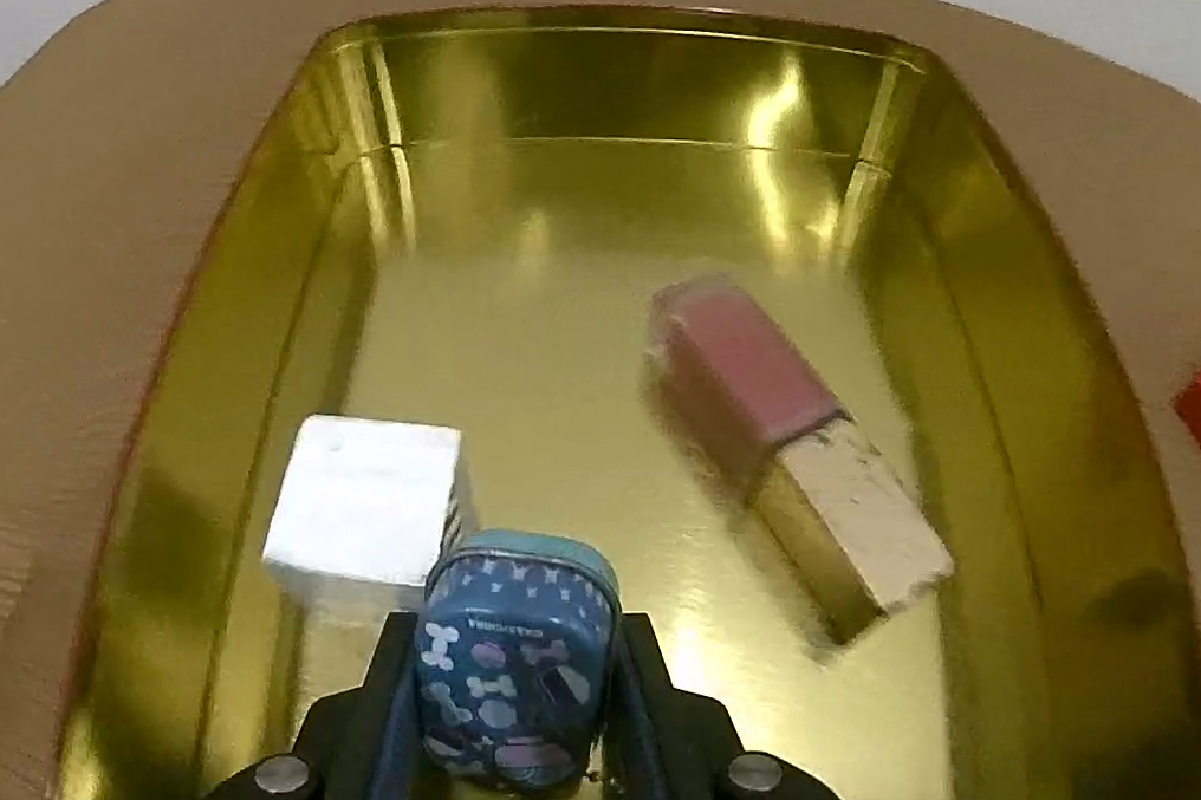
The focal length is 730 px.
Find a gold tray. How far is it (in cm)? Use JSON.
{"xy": [1081, 500], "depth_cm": 11.9}
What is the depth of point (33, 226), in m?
0.24
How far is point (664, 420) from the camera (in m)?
0.17
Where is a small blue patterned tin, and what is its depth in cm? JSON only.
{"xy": [512, 661], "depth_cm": 10.5}
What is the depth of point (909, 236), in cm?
18.6
